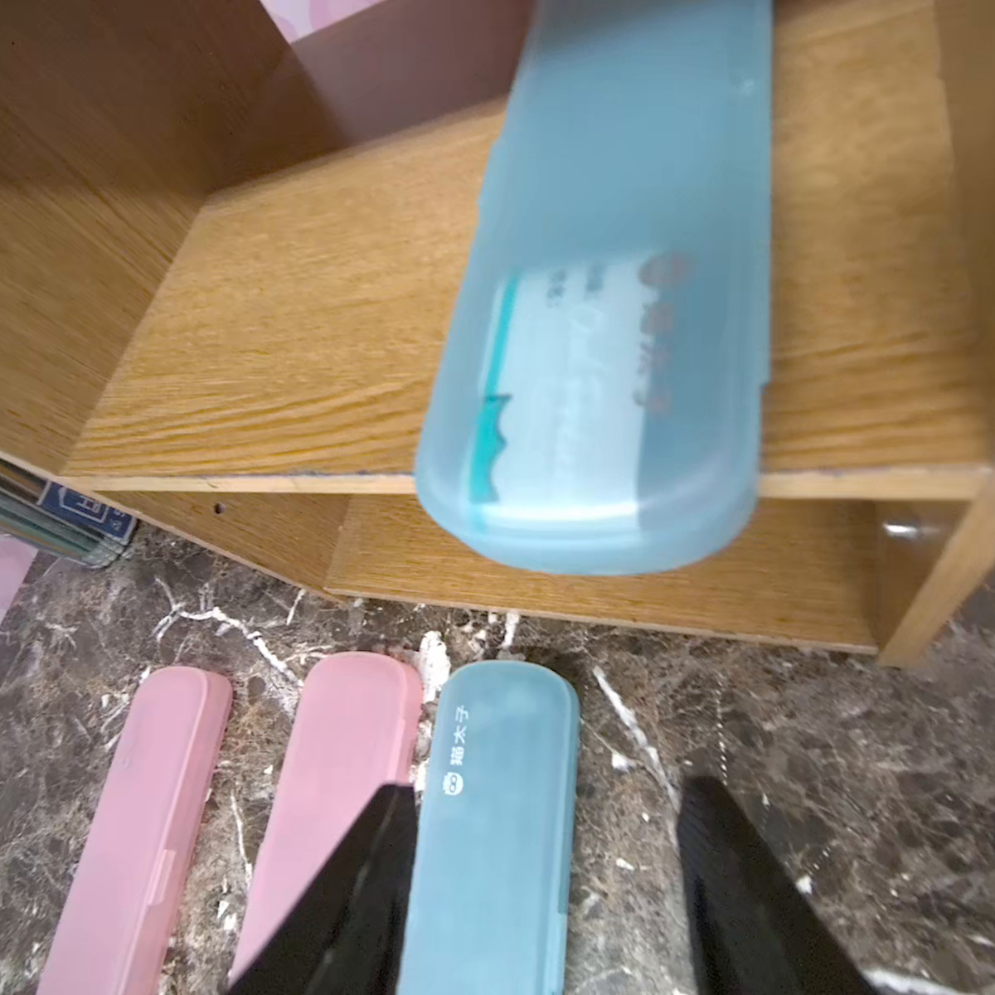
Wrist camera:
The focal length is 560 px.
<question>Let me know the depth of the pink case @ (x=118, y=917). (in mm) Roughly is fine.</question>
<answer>314 millimeters</answer>
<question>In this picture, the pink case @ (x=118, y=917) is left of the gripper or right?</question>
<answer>Left</answer>
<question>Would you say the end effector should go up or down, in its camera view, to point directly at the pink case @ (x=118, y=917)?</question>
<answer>Down</answer>
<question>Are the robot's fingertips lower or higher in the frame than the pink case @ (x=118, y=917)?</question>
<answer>Higher</answer>
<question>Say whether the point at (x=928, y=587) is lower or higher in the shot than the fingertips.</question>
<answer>Higher</answer>
